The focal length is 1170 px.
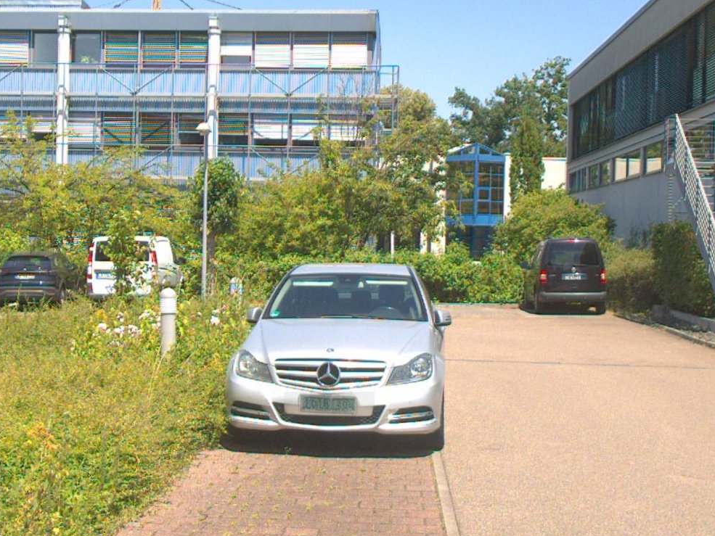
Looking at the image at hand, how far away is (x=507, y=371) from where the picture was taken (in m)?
16.0

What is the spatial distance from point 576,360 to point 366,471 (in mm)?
10137

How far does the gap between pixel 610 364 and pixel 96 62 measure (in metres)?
38.9

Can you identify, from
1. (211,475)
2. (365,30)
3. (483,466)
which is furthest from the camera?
(365,30)

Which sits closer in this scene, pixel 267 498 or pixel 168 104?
pixel 267 498

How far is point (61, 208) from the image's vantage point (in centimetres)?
3617

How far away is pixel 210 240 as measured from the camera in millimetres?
31384

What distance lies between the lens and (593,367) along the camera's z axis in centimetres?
1686

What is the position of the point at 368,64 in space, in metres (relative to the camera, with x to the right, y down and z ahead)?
(0.41, -7.54, 45.63)

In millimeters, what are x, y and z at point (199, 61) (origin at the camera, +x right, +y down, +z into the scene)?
(-7035, -8794, 51736)

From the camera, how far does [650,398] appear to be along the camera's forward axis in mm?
13362

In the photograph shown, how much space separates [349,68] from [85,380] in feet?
124

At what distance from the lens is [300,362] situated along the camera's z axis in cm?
912

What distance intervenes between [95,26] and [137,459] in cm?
4070

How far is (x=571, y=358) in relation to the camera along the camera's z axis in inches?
722

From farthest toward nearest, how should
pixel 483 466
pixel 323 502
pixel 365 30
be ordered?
pixel 365 30 > pixel 483 466 > pixel 323 502

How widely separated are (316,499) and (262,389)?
5.93 feet

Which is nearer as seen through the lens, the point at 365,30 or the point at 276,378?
the point at 276,378

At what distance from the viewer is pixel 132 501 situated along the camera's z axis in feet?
23.7

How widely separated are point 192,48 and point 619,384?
113ft

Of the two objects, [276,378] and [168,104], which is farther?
[168,104]

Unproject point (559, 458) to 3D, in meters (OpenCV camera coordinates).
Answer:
(1.56, 1.41, 9.30)

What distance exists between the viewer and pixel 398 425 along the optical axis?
903cm
